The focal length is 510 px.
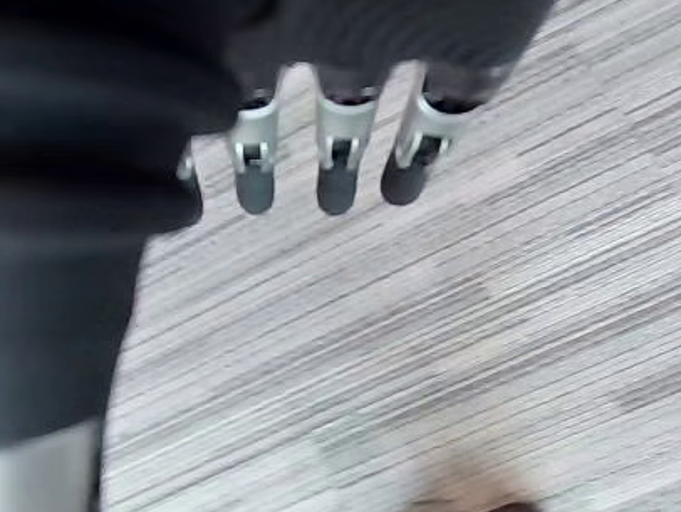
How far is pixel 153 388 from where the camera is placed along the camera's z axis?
575mm

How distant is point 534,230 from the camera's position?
1.875 feet

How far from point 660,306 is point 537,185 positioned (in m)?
0.168

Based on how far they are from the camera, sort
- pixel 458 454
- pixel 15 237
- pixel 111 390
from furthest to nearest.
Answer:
pixel 458 454 > pixel 111 390 > pixel 15 237

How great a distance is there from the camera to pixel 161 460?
54.7 centimetres

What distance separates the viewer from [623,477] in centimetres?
50.0

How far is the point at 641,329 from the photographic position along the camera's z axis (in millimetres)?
533

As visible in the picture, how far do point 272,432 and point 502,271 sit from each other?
11.94 inches

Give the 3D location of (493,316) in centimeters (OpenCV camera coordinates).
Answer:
(15.9, 6.5, 55.2)

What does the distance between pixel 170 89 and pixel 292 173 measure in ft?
1.927

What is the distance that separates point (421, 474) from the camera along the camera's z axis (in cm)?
51.5

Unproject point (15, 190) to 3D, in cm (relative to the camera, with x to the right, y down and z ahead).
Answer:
(-3.1, -0.6, 4.5)

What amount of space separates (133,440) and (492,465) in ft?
1.311

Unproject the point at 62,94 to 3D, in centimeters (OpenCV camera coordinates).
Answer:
(-2.6, -1.5, 4.5)

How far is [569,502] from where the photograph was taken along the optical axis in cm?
49.7

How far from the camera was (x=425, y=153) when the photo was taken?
0.192 metres

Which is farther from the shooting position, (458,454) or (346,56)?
(458,454)

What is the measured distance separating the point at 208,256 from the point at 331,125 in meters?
0.473

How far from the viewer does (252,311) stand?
588 millimetres

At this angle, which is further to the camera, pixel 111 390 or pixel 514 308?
pixel 514 308

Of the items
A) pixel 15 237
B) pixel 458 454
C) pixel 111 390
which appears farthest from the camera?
pixel 458 454

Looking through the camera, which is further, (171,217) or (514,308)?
(514,308)

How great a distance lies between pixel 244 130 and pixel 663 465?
530mm
